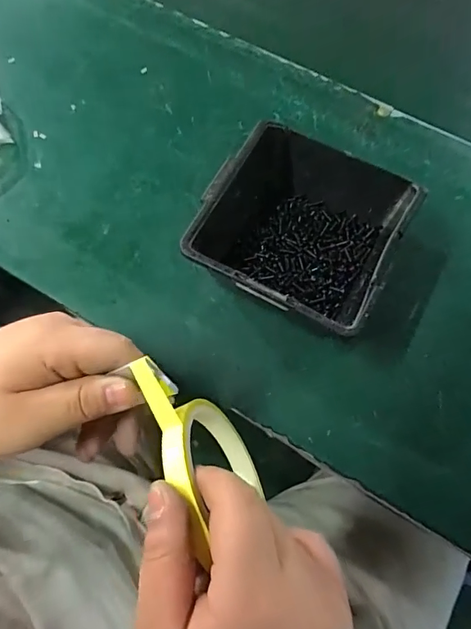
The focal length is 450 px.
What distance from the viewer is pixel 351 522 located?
0.416m

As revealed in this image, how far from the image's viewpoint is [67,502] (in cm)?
35.6

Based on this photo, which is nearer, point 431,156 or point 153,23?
point 431,156

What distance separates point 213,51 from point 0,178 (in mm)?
212

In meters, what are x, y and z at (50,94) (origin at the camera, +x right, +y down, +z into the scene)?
(-0.160, -0.191, 0.390)

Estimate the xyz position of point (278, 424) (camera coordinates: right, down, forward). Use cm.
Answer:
(2.8, 7.3, 29.6)

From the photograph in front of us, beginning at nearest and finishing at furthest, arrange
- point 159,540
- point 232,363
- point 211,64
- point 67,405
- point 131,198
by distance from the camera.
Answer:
point 159,540
point 67,405
point 232,363
point 131,198
point 211,64

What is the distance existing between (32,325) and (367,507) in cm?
34.8

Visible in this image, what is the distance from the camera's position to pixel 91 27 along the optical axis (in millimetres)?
421

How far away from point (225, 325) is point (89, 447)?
120 millimetres

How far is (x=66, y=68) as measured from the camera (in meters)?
0.404

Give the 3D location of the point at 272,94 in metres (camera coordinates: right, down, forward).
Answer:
(0.032, -0.187, 0.383)

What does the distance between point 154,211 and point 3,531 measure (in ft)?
0.803

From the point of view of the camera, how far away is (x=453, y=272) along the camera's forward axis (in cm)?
33.3

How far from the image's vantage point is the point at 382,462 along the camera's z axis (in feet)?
0.928

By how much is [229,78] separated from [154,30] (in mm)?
93

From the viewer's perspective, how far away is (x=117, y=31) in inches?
16.39

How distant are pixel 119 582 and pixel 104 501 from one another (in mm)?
83

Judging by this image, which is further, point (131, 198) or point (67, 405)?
point (131, 198)

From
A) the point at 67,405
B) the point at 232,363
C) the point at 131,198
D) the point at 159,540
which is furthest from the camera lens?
the point at 131,198

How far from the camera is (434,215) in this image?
1.132 feet

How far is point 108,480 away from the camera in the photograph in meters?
0.399

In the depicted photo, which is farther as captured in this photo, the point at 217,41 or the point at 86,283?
the point at 217,41
